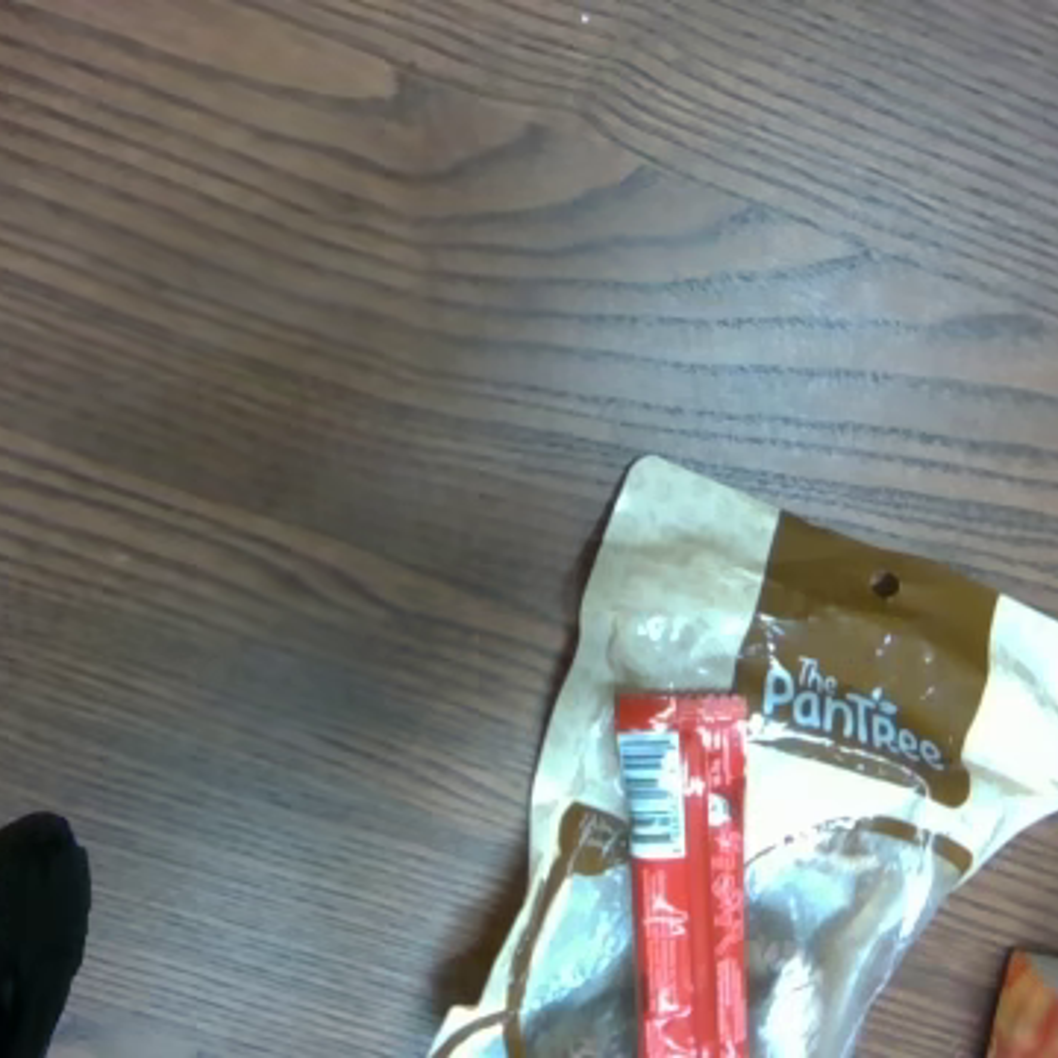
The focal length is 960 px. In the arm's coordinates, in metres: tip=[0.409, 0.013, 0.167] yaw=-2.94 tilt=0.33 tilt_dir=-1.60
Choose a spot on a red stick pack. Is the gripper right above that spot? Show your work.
Red stick pack: at (680, 730)
Where the gripper would land: (527, 568)
Offset right in the picture ≈ 0.038 m
Offset up in the picture ≈ -0.036 m
Picture right, in the arm's axes = (cos(yaw), sin(yaw)) = (cos(-2.94), sin(-2.94)) = (-0.980, -0.200)
Picture up, in the arm's axes = (-sin(yaw), cos(yaw)) = (0.200, -0.980)
Move = offset right * picture right + offset up * picture up = 0.038 * (-0.980, -0.200) + (-0.036) * (0.200, -0.980) = (-0.044, 0.028) m
Target = tip + move = (0.409, 0.013) + (-0.044, 0.028) = (0.365, 0.041) m
Distance to move = sqrt((-0.044)^2 + 0.028^2) = 0.052 m
Lined up (within 0.02 m)? 0.052 >= 0.02, so no
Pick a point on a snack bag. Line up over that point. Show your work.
Snack bag: at (915, 686)
Where the gripper would land: (527, 568)
Offset right in the picture ≈ 0.103 m
Offset up in the picture ≈ -0.028 m
Picture right, in the arm's axes = (cos(yaw), sin(yaw)) = (cos(-2.94), sin(-2.94)) = (-0.980, -0.200)
Picture up, in the arm's axes = (-sin(yaw), cos(yaw)) = (0.200, -0.980)
Move = offset right * picture right + offset up * picture up = 0.103 * (-0.980, -0.200) + (-0.028) * (0.200, -0.980) = (-0.107, 0.007) m
Target = tip + move = (0.409, 0.013) + (-0.107, 0.007) = (0.302, 0.020) m
Distance to move = sqrt((-0.107)^2 + 0.007^2) = 0.107 m
Lined up before moving (within 0.02 m)? 0.107 >= 0.02, so no
